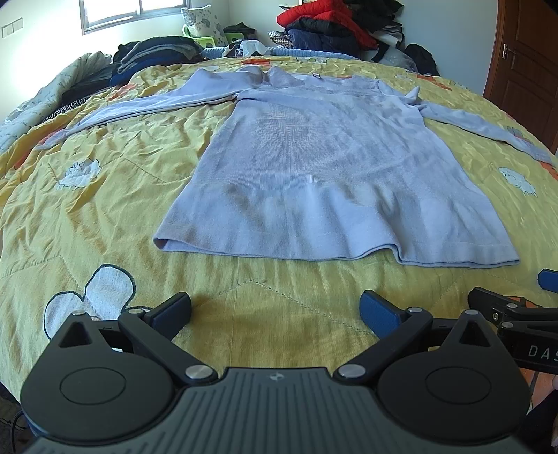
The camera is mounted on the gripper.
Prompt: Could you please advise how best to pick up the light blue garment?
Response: Gently pinch the fabric and lift.

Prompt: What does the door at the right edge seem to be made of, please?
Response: It seems to be made of dark brown wood.

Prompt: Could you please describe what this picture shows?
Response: A light blue long-sleeved garment lies spread out on a yellow patterned bed cover, with black gripper parts in the foreground and piles of fabric and clothes around the far side of the bed.

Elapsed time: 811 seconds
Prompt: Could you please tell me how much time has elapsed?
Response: 811 seconds

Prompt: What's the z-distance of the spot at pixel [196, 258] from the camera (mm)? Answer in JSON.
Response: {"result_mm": 169}

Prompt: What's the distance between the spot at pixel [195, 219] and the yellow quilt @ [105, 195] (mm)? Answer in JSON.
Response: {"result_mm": 112}

